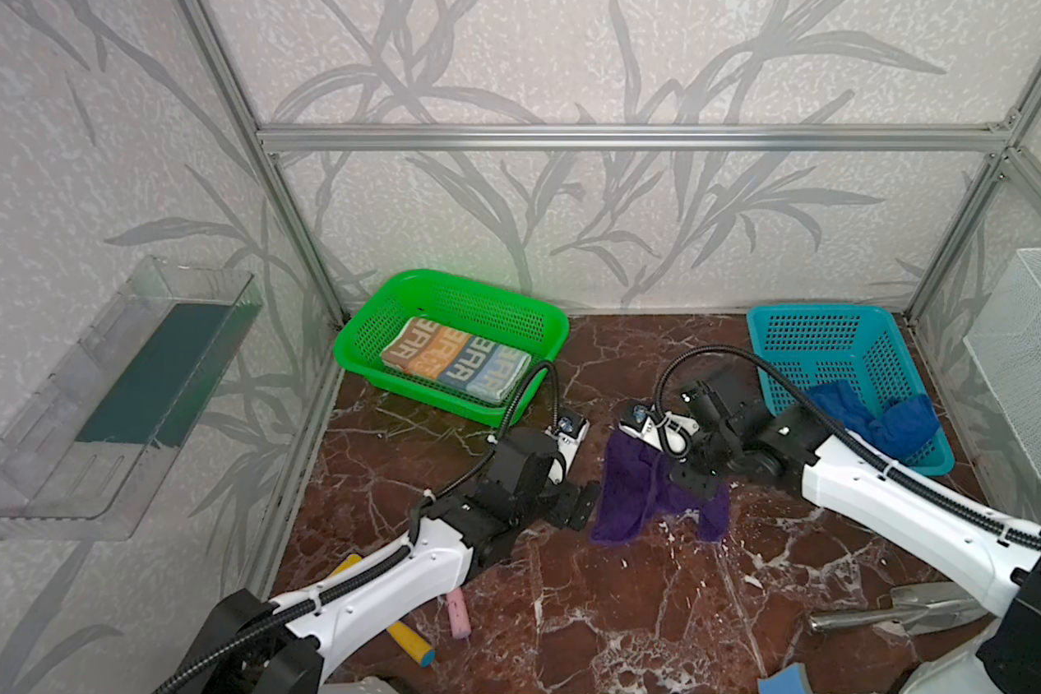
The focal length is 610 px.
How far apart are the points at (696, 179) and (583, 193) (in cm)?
19.9
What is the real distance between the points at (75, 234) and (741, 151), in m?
0.910
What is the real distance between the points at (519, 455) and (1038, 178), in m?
0.881
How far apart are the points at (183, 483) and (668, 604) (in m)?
0.696
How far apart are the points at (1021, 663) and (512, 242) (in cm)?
96.8
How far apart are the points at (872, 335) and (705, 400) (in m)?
0.627
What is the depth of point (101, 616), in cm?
70.1
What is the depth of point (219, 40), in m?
0.852
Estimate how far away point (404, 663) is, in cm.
81.2
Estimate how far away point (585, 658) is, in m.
0.826
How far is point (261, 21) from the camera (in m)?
0.847
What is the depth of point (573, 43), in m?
0.881
